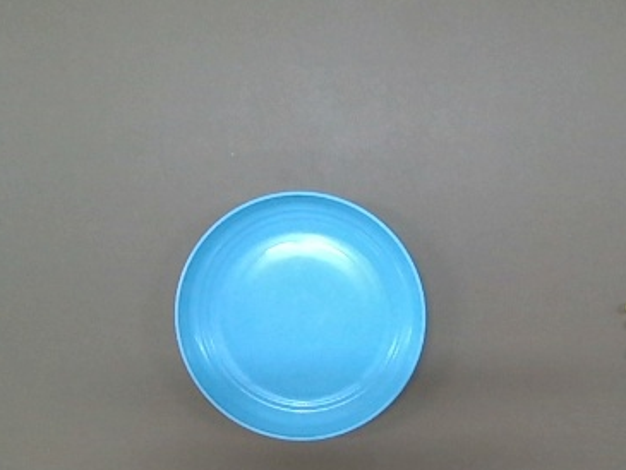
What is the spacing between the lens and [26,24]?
0.562m

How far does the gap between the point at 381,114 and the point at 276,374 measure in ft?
0.744

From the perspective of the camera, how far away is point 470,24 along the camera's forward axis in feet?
1.748

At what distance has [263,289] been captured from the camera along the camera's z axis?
543mm

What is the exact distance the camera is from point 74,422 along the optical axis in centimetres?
56.1

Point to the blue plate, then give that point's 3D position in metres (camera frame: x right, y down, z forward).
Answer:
(300, 316), at (-0.009, 0.067, 0.541)

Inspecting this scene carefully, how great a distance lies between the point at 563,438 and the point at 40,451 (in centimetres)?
44.2

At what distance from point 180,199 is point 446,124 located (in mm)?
223

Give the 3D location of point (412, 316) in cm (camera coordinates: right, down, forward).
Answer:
(7.9, 6.5, 52.1)

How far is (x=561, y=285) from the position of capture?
1.733ft

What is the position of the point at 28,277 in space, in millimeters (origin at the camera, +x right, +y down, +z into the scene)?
(-235, 36, 563)

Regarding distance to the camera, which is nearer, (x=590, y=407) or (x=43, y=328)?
(x=590, y=407)

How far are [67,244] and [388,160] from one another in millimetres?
271

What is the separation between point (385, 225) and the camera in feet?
1.686

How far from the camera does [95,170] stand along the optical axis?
55.8 centimetres

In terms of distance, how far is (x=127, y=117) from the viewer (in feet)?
1.823
